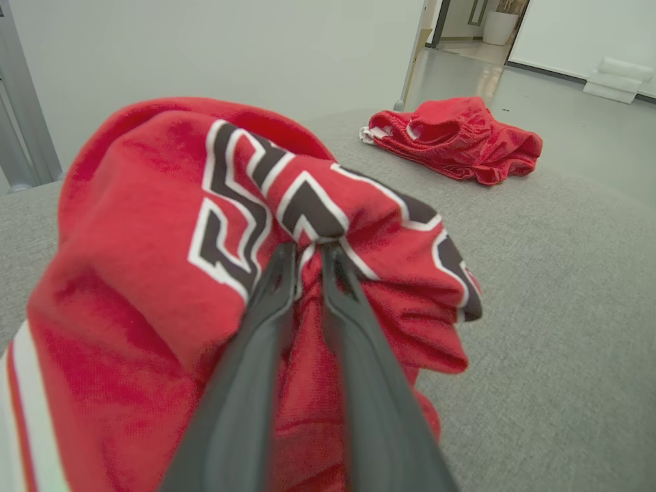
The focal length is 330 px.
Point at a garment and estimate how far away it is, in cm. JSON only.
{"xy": [450, 137], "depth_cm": 33.1}
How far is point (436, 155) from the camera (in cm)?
32.9
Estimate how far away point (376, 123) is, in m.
0.39
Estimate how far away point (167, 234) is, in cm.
8.2
